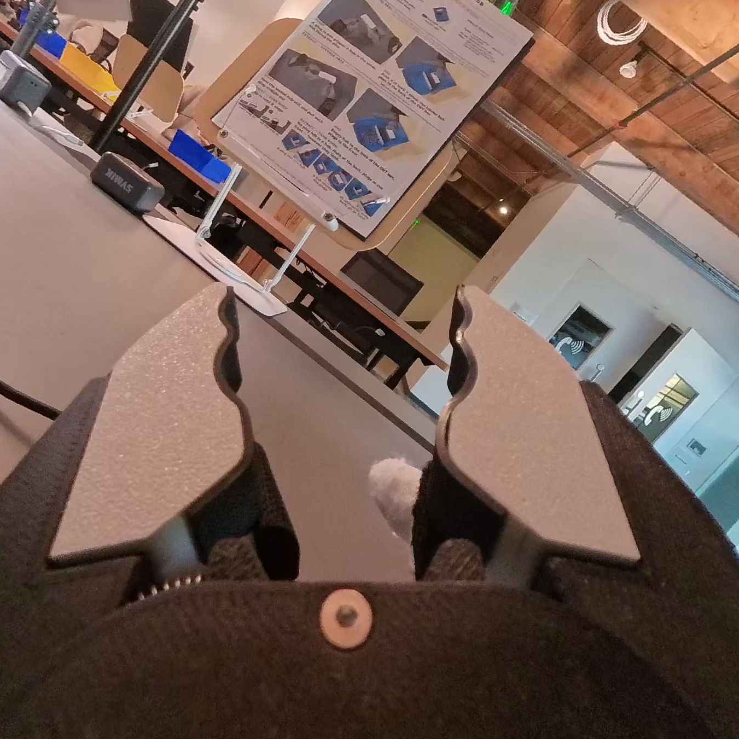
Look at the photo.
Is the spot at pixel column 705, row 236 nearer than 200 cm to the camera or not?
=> No.
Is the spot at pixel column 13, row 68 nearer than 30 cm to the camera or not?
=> No.
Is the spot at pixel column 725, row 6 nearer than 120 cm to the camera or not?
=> No.
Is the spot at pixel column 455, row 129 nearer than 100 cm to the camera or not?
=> Yes.
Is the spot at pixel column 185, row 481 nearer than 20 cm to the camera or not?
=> Yes.
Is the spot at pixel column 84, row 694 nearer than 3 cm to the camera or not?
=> No.
